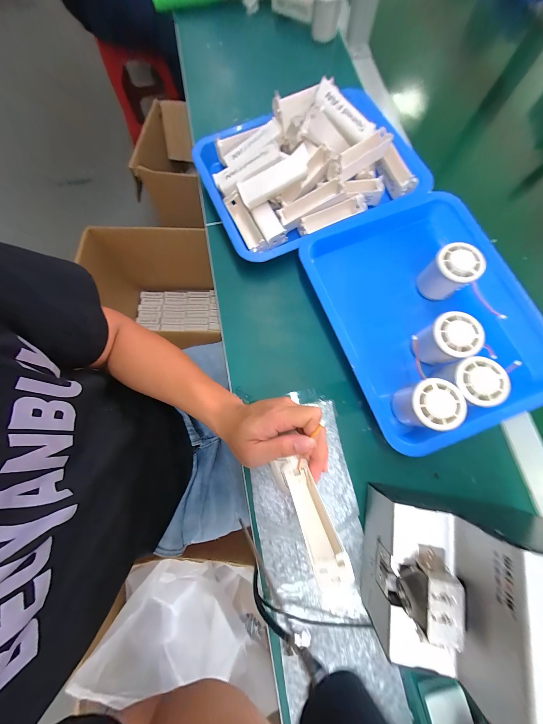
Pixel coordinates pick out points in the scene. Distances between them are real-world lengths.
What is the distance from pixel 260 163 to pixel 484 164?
914 mm

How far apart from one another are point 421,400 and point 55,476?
379 mm

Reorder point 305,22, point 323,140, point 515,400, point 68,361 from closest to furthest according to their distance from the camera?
point 68,361 → point 515,400 → point 323,140 → point 305,22

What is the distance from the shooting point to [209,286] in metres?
1.061

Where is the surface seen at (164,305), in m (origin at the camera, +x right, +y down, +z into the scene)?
(-0.480, -0.254, 1.068)

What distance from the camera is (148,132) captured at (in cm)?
100.7

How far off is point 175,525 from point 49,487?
0.798 feet

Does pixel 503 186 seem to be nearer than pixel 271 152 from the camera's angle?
No

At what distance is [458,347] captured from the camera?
0.939 ft

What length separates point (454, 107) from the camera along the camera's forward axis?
3.266 feet

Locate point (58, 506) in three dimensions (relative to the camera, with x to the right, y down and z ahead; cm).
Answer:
(-18.1, 12.2, 20.2)

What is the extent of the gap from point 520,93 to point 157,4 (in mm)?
921

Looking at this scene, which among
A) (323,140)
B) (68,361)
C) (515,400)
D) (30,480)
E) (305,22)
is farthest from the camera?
(305,22)

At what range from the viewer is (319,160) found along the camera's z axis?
1.148 feet

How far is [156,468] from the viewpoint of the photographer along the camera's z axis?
1.355ft

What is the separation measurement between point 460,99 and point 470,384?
54.36 inches

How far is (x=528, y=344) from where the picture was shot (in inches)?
12.53

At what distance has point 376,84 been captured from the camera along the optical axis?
0.593 meters

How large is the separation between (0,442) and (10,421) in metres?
0.016

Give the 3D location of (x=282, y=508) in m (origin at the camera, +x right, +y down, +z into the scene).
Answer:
(0.014, 0.180, 0.293)

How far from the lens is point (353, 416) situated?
327mm

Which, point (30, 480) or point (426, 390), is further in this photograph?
point (426, 390)

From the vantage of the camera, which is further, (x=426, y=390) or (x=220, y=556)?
(x=220, y=556)
